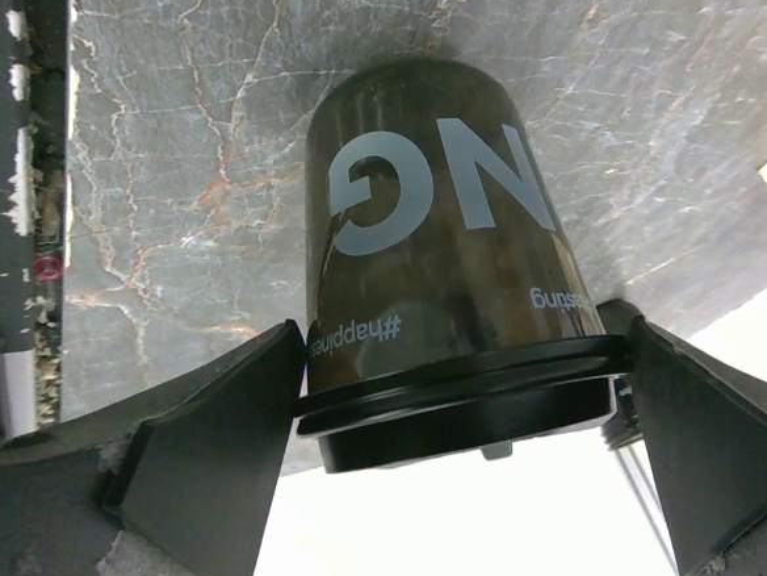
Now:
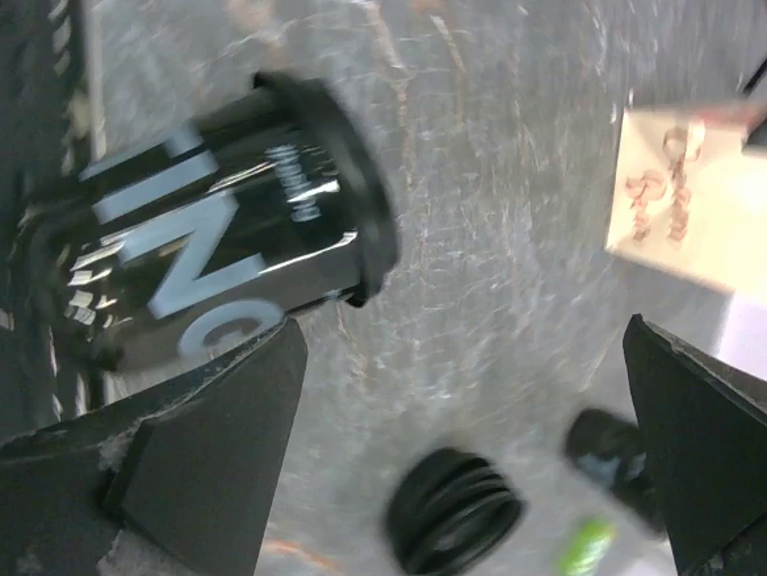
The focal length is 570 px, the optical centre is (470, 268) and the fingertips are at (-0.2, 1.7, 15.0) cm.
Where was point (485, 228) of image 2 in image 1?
[645, 106]
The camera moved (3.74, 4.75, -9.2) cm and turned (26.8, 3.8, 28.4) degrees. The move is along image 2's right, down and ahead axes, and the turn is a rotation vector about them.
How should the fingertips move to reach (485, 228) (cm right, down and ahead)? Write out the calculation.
Match in image 1: (645, 106)
Lens distortion: small
Without the rotation = (645, 106) rotated by (-26.8, -3.8, -28.4) degrees = (570, 317)
Disparity in y = 317 − 228 = 89 px
Pixels from centre = 317 − 268 = 49 px
Depth = (focal length × move down − pixels from centre × move ahead) / disparity = (570 × 4.75 − 49 × (-9.2)) / 89 = (2707.5 − (-450.8)) / 89 = 3158.3 / 89 = 35.5 cm
Right of the camera = (x − centre x) × depth / focal length = (485 − 470) × 35.5 / 570 = 0.9 cm
Down from the camera = (y − centre y) × depth / focal length = (228 − 268) × 35.5 / 570 = -2.5 cm
From the fingertips = (right, down, depth) − fingertips = (0.9, -2.5, 35.5) − (-0.2, 1.7, 15.0) = (1.1, -4.2, 20.5) cm
Between the fingers? no
